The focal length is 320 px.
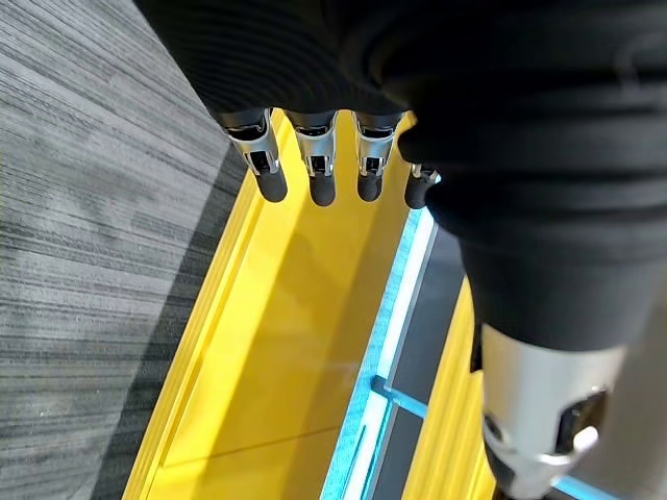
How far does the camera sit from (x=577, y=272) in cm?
5.1

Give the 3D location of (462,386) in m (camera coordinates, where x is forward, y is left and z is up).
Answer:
(0.230, -0.086, -0.083)

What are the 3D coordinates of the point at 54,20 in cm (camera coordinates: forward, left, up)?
(42.6, 37.9, 33.2)

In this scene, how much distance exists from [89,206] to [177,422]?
0.339 metres

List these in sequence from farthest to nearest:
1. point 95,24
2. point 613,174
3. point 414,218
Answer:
1. point 414,218
2. point 95,24
3. point 613,174

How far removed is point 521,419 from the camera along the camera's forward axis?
6.7 cm

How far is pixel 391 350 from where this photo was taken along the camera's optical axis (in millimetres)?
1120

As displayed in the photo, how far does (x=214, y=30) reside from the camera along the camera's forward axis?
0.224 feet

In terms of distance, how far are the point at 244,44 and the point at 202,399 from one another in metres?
0.478

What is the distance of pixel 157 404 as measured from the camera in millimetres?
451

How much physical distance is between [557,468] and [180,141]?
2.171 ft

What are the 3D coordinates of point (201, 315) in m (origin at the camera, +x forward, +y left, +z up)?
(0.454, 0.192, -0.063)

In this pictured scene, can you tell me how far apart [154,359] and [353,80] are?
0.653 metres

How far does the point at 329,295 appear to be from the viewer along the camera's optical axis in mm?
632

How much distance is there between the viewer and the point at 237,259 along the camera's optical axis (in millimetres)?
461

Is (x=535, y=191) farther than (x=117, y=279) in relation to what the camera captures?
No

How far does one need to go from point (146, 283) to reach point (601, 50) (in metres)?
0.640

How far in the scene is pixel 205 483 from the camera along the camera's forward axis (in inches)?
18.90

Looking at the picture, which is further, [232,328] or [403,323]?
[403,323]

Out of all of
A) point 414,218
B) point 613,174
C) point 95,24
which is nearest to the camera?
point 613,174

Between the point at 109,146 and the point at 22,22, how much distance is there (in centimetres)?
16.7

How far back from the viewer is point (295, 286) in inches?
21.85
